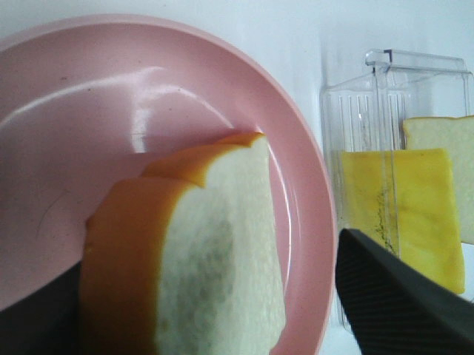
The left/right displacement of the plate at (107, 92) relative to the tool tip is 5.3 centimeters left.
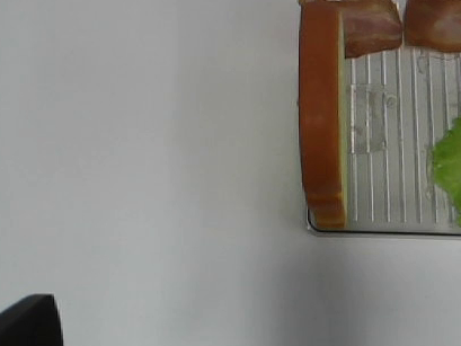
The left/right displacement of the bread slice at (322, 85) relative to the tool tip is 2.7 centimeters right.
